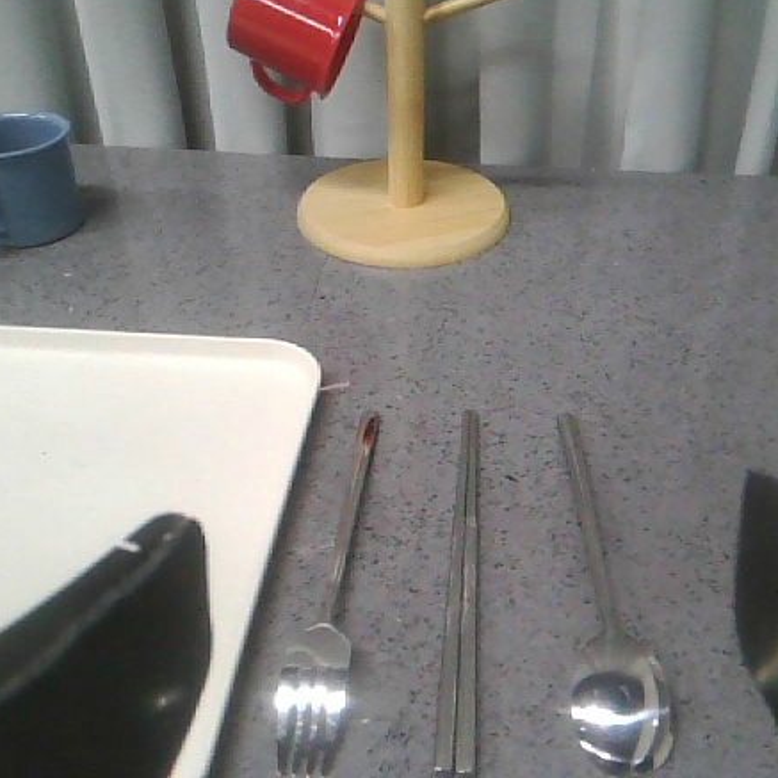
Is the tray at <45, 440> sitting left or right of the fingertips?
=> left
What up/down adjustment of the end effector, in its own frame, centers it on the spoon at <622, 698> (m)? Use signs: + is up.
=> -0.165
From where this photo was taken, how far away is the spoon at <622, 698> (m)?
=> 0.318
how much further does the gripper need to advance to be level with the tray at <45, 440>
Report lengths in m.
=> 0.275
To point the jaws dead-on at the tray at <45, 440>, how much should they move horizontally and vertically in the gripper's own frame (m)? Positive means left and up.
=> 0.202, -0.125
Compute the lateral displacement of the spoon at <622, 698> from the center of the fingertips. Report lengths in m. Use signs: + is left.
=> -0.054
